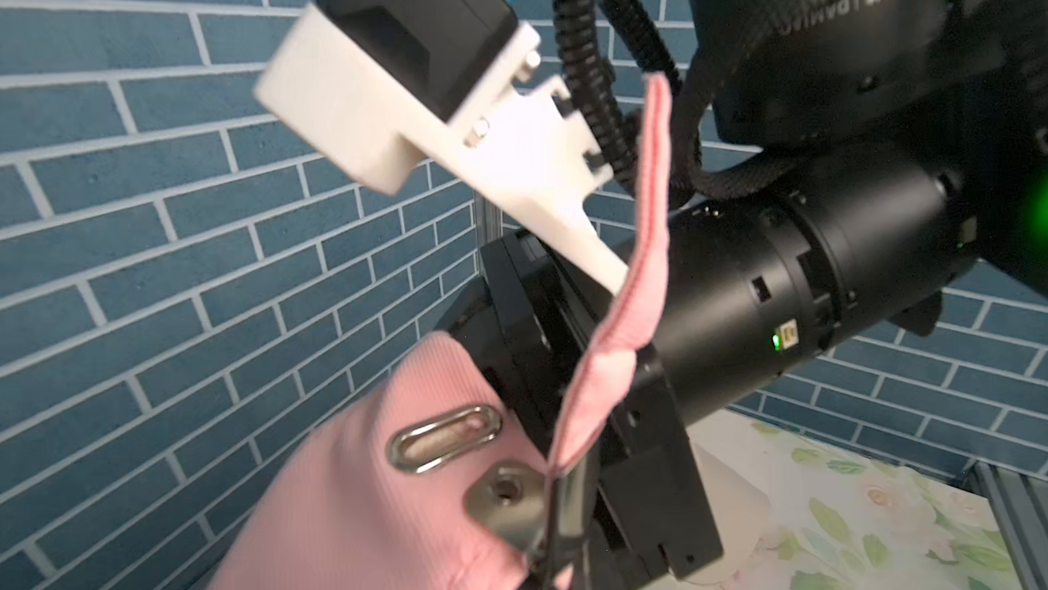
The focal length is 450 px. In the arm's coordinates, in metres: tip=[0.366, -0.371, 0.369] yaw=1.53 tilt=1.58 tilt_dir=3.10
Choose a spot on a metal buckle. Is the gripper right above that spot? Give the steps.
Metal buckle: at (444, 437)
Where the gripper would land: (561, 527)
Offset right in the picture ≈ -0.025 m
Offset up in the picture ≈ 0.009 m
Picture right, in the arm's axes = (cos(yaw), sin(yaw)) = (cos(1.53), sin(1.53)) = (0.041, 0.999)
Picture up, in the arm's axes = (-sin(yaw), cos(yaw)) = (-0.999, 0.041)
Move = offset right × picture right + offset up × picture up = -0.025 × (0.041, 0.999) + 0.009 × (-0.999, 0.041) = (-0.010, -0.025) m
Goal = tip + move = (0.366, -0.371) + (-0.010, -0.025) = (0.356, -0.396) m
Length of the move = √((-0.010)² + (-0.025)²) = 0.027 m
Lined up (within 0.02 m)? 0.027 ≥ 0.02, so no
